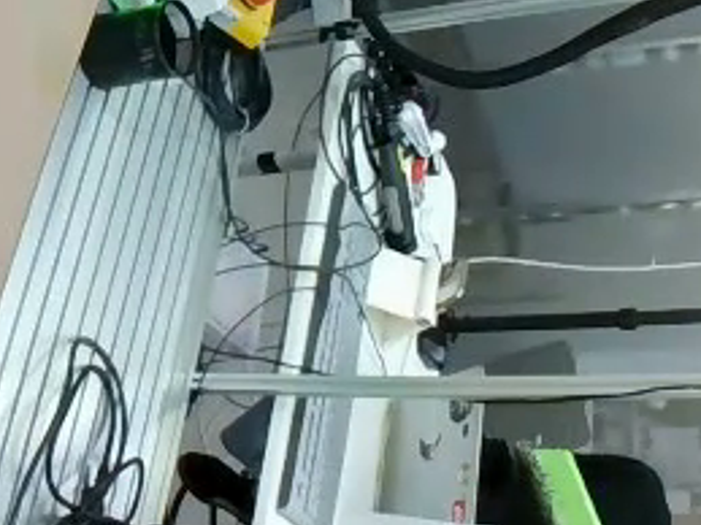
The distance from the camera to the spot at column 529, row 188 is 3.41 metres.
The distance from the camera to the spot at column 399, row 212 is 1.46 metres.
The distance from the camera to the spot at column 188, row 312 is 1.13 metres.
The distance from the camera to the spot at column 369, row 426 is 1.32 metres.
The distance from the camera to the spot at column 98, row 161 is 0.98 metres.
